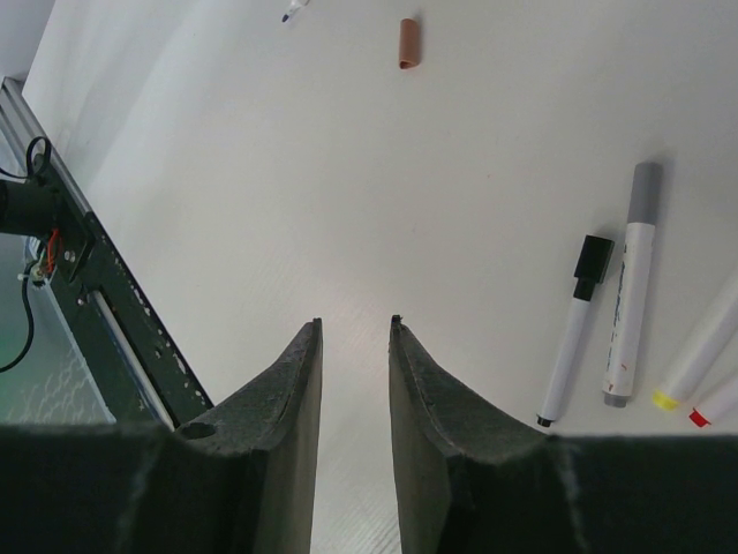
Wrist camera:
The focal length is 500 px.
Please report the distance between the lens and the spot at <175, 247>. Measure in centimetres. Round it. ~47 centimeters
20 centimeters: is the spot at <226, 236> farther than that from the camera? yes
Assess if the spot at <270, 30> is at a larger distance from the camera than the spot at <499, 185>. yes
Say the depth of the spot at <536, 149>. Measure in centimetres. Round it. ~29 centimeters
